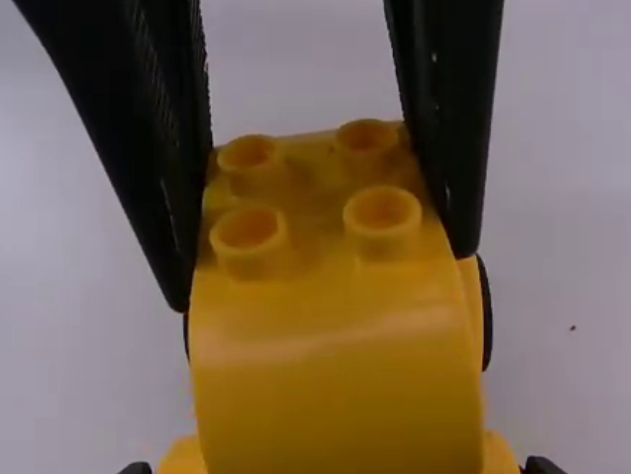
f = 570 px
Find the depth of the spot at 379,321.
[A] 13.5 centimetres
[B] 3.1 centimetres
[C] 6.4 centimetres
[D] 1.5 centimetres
C
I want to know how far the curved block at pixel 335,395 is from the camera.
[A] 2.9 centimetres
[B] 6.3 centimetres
B
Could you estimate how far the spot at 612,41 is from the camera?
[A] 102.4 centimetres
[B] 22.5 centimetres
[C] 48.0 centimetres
B
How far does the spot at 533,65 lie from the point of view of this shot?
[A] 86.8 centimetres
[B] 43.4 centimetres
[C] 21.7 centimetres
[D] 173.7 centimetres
C
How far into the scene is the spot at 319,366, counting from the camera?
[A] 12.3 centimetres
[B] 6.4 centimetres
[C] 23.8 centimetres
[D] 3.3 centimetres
B
